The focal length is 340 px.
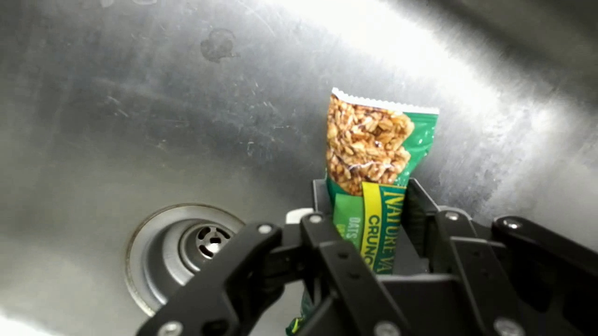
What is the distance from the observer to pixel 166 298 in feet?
0.96

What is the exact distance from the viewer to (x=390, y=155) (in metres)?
0.15

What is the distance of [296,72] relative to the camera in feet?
0.76

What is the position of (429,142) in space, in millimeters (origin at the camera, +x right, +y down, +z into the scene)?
(57, -10, 153)

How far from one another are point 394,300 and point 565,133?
0.729 feet

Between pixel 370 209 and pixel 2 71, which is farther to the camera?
pixel 2 71

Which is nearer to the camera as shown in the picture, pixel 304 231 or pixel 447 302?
pixel 447 302

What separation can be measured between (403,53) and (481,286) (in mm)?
177

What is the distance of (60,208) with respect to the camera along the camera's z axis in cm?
26.1

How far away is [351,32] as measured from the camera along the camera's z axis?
0.22 m

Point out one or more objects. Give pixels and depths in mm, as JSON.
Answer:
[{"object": "round drain", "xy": [168, 252], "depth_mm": 306}, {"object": "green packet", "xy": [373, 139], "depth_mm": 148}]

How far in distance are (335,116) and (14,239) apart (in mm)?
278

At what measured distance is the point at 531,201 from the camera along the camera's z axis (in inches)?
9.82

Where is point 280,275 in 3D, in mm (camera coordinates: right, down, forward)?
(-8, 39, 119)

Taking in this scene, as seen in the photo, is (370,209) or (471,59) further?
(471,59)

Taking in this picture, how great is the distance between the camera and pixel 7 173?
252 millimetres

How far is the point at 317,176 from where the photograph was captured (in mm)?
251
